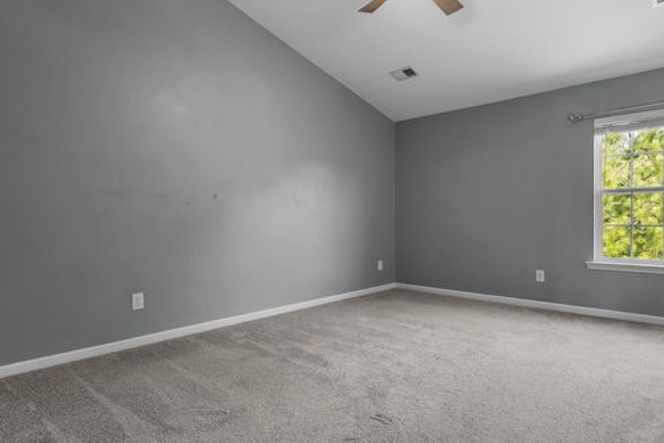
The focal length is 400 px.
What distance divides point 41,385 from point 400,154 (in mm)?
4588

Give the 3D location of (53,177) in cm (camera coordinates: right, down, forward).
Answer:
(-195, -31, 299)

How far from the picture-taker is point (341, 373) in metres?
2.62

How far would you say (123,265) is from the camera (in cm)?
330

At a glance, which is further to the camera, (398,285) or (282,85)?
(398,285)

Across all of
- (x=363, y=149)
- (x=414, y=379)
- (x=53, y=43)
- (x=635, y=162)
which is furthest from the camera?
(x=363, y=149)

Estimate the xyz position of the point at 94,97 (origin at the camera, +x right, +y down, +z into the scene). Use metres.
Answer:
(-1.77, -0.93, 3.17)

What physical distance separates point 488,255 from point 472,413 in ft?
9.92

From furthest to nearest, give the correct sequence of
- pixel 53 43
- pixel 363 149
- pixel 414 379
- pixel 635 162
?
pixel 363 149
pixel 635 162
pixel 53 43
pixel 414 379

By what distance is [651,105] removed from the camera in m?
3.56

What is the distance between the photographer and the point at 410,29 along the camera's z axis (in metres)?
3.78

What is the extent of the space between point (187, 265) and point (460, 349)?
2.42 meters

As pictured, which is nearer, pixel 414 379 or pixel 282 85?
pixel 414 379

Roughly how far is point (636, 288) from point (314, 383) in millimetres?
3298

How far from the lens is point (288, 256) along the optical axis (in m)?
4.42

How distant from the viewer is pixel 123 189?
331 cm

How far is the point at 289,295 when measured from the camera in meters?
4.43

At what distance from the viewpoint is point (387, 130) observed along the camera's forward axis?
5.66 m

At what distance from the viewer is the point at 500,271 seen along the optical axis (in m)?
4.63

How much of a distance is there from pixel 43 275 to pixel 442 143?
14.2ft

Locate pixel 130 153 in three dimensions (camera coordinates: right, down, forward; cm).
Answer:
(-160, -55, 335)

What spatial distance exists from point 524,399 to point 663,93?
327cm

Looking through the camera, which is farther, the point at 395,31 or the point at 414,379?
the point at 395,31
